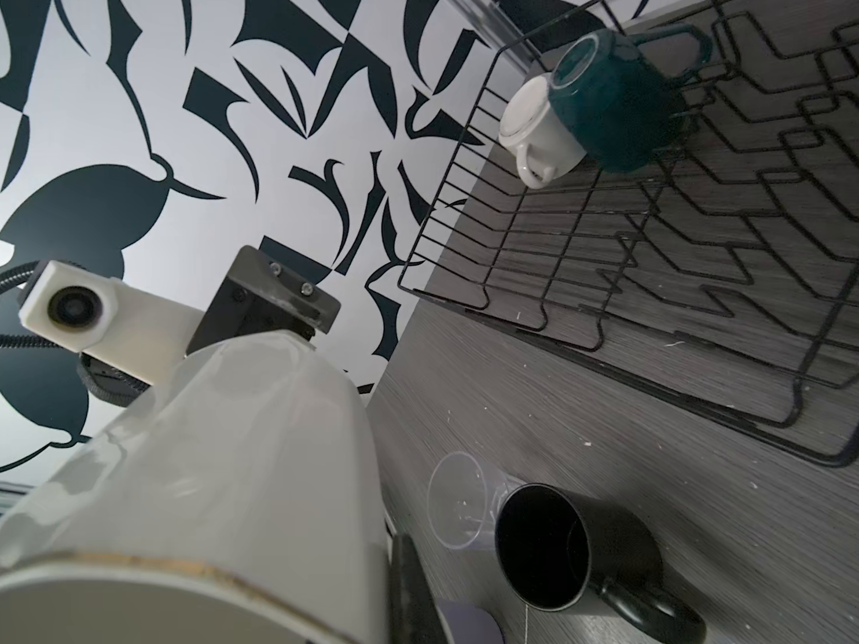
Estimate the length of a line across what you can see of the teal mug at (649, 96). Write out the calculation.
Physical span ≈ 12.1 cm
Edges: (594, 31), (680, 133)
Span in the image = √((680 − 594)² + (133 − 31)²) = 133 px
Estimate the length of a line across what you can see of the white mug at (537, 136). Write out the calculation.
Physical span ≈ 10.3 cm
Edges: (516, 93), (557, 177)
Span in the image = √((557 − 516)² + (177 − 93)²) = 93 px
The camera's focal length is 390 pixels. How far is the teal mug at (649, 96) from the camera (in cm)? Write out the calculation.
Distance = focal length × physical span / span in the image = 390 × 12.1 / 133 = 35.5 cm
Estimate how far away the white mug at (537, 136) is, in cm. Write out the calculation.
Distance = focal length × physical span / span in the image = 390 × 10.3 / 93 = 43.2 cm
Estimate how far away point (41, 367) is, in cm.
59.8
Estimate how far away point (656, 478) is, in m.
0.32
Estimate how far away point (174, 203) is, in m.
0.59
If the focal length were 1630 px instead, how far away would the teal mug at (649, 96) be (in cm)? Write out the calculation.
Distance = focal length × physical span / span in the image = 1630 × 12.1 / 133 = 148.3 cm
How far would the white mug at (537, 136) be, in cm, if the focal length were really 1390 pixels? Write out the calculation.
Distance = focal length × physical span / span in the image = 1390 × 10.3 / 93 = 153.9 cm
